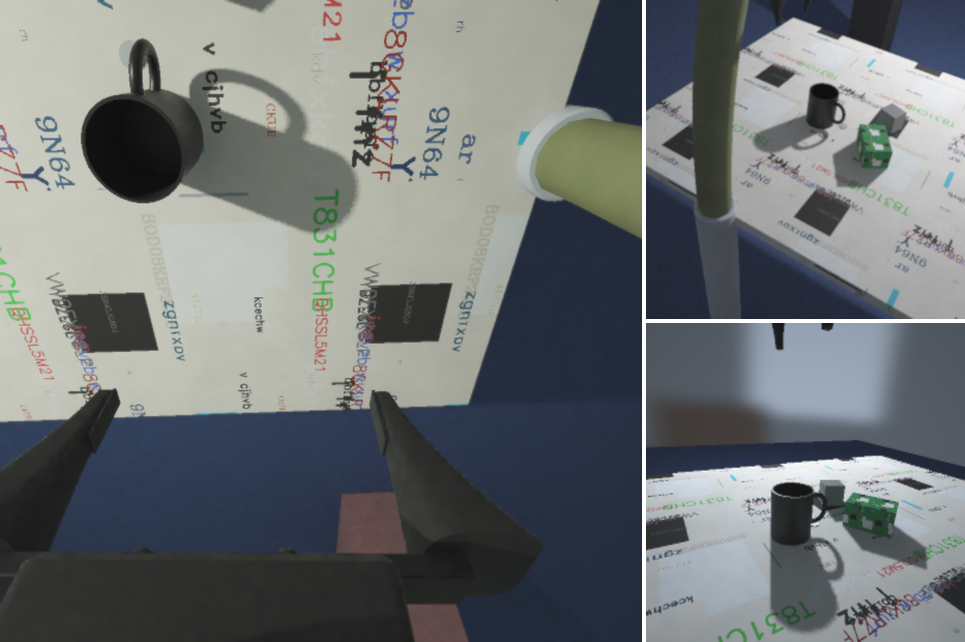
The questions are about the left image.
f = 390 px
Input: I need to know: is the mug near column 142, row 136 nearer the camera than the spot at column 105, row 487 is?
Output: Yes
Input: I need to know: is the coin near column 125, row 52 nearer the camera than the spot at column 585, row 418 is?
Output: Yes
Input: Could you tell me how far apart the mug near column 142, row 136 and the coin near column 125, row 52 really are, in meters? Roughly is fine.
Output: 0.07 meters
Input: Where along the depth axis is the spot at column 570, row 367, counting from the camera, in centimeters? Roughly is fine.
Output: 162 centimeters
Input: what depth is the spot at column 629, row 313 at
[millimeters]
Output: 1497 millimeters
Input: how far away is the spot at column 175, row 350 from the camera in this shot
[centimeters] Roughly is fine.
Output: 53 centimeters
